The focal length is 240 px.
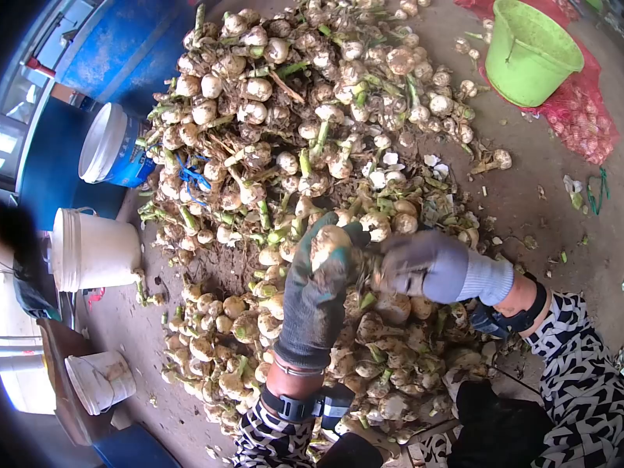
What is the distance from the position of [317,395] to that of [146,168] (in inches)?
34.53

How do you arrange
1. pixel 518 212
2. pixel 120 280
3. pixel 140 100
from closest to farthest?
pixel 518 212 < pixel 140 100 < pixel 120 280

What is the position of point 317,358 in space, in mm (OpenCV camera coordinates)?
(4, 142, 250)

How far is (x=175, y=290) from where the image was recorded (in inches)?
27.98

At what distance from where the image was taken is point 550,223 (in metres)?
0.40

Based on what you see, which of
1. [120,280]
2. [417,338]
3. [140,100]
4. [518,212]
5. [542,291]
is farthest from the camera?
[120,280]

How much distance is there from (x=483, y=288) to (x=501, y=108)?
1.892 ft

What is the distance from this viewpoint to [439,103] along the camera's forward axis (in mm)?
419

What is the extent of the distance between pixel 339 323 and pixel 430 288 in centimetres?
11.3

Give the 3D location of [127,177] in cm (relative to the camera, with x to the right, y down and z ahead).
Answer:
(-66.2, -19.3, 65.0)

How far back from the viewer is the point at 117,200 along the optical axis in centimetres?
83.6

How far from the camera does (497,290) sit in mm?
191

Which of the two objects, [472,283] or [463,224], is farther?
[463,224]

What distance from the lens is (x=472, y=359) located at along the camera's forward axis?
388mm

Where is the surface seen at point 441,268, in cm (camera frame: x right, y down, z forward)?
(12.4, 3.4, 20.8)

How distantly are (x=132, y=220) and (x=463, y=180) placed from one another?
1178 millimetres

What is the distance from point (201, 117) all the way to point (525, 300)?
23.14 inches

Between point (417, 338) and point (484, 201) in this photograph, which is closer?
point (417, 338)

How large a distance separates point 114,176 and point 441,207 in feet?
3.24

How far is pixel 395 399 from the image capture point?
38.4 centimetres

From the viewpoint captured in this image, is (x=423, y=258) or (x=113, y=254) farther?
(x=113, y=254)

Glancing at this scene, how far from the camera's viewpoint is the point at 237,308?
58.0 centimetres

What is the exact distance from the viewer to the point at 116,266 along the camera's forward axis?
0.69 metres
